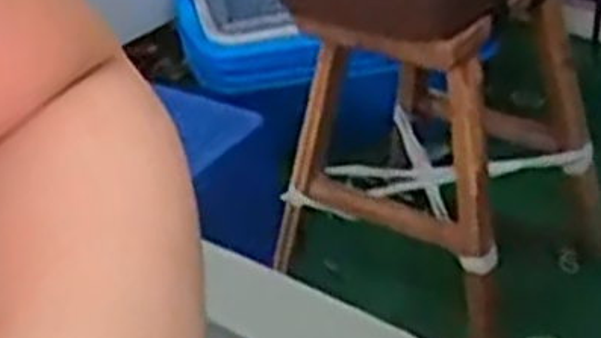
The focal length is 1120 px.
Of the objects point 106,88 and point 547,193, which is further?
point 547,193

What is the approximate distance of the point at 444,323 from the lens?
175.2 cm

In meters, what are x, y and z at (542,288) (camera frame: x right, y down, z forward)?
(0.368, 0.181, 1.707)

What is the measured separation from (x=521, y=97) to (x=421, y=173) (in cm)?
52.8

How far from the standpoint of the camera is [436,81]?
5.375 ft

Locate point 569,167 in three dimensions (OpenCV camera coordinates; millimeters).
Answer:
(386, -2, 1606)

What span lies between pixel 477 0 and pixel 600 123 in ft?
2.651

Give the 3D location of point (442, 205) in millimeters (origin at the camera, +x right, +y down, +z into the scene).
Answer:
(193, 49, 1523)

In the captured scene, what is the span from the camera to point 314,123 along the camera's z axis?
149.7 centimetres

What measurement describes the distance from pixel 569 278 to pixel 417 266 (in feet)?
0.805

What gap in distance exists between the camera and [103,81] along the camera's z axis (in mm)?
333

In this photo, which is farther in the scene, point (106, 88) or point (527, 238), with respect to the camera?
point (527, 238)

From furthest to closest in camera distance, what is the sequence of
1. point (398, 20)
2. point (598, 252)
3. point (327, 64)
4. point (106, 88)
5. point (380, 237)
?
point (380, 237)
point (598, 252)
point (327, 64)
point (398, 20)
point (106, 88)

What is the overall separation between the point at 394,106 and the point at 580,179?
0.974 ft

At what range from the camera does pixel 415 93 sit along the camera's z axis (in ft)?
5.532

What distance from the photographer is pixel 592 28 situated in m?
1.997

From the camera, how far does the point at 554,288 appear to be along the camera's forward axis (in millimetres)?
1690

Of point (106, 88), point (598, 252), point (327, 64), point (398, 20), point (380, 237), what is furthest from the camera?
point (380, 237)

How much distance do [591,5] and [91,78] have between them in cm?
178.4

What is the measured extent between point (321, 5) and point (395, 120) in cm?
42.2

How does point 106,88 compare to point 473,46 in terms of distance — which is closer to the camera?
point 106,88

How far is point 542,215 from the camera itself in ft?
5.540

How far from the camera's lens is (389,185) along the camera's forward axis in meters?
1.608
